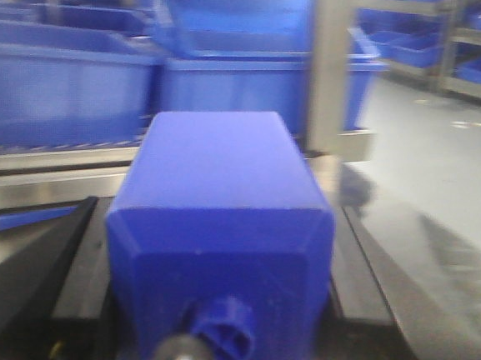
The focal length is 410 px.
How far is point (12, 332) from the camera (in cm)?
6.3
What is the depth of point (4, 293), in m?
0.071
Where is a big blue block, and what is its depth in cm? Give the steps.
Location: (221, 209)
Edge pixels: (107, 235), (333, 235)
Span in the image = 333 - 107 = 226 px
Real span ≈ 4.3 cm
Distance from the camera = focal length * real span / span in the image = 410 * 4.3 / 226 = 7.8 cm
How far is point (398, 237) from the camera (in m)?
0.553
